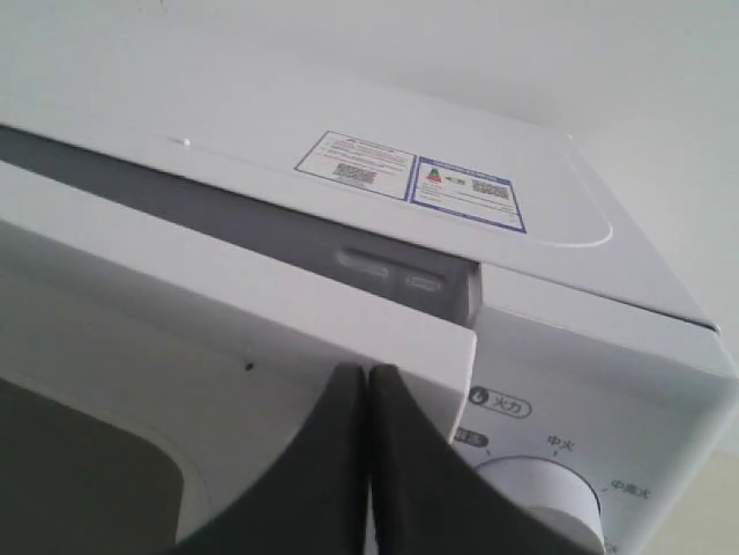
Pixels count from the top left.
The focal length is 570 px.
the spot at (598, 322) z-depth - 16.7 centimeters
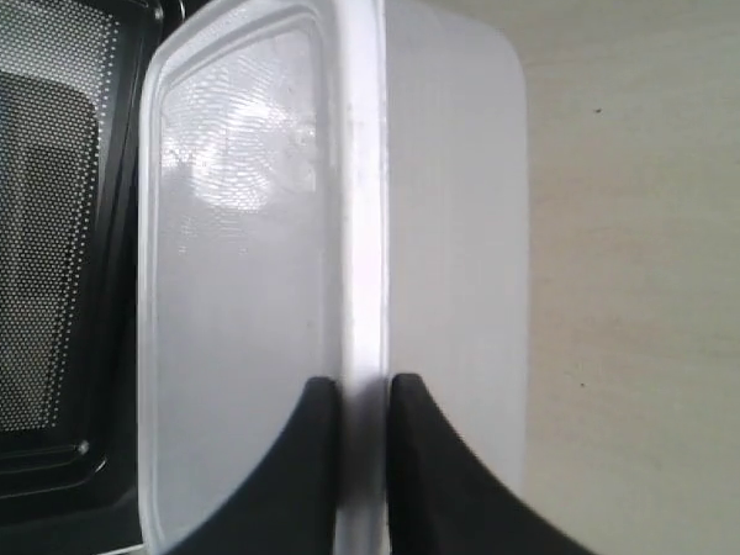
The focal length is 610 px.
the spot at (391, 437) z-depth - 10.6 centimeters
